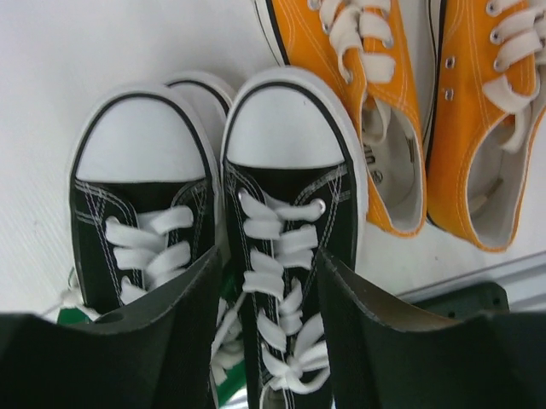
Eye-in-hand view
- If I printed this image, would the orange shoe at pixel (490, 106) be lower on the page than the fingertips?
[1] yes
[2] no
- 2
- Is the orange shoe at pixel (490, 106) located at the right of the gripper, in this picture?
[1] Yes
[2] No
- 1
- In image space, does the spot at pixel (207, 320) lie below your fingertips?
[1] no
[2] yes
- 2
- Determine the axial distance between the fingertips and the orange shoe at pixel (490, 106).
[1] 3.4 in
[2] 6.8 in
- 1
